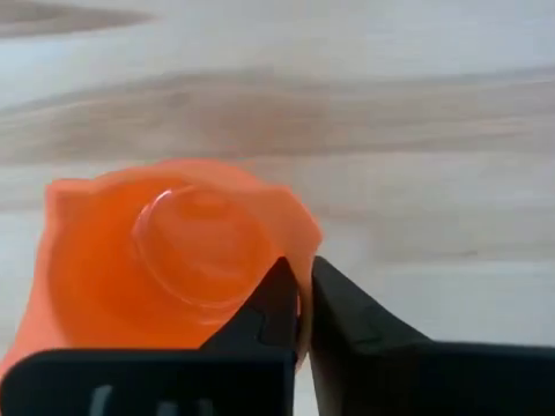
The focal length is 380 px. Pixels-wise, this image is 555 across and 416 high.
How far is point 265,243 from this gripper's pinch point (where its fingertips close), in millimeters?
34

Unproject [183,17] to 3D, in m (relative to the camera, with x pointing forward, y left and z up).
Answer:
(0.138, 0.035, 0.071)

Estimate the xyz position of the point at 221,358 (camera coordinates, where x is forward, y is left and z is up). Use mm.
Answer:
(34, 5, -14)

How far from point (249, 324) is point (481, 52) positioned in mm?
132

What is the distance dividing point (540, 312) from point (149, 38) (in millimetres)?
192

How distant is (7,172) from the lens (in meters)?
0.152

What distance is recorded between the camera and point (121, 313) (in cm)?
12.4

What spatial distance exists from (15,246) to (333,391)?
154mm

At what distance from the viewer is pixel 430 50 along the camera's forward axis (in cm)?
13.9

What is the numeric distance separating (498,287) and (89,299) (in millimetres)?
157

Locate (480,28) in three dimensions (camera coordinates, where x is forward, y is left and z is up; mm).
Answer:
(137, -72, 64)

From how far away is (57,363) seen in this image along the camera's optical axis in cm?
3.3

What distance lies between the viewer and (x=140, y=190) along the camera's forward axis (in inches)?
5.36

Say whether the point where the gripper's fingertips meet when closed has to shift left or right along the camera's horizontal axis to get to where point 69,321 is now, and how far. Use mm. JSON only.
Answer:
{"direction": "left", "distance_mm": 71}

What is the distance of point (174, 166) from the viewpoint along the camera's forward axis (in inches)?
5.77

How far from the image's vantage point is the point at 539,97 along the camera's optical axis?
0.141 meters

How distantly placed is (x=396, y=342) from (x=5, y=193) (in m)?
0.167

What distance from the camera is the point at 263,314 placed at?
70 millimetres

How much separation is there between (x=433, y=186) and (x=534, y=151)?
39 millimetres

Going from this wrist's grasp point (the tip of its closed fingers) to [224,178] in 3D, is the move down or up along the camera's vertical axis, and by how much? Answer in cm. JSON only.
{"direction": "up", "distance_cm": 3.1}

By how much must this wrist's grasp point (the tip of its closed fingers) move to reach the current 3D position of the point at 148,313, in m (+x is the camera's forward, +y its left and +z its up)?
(0.019, 0.051, -0.017)

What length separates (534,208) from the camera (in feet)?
0.492
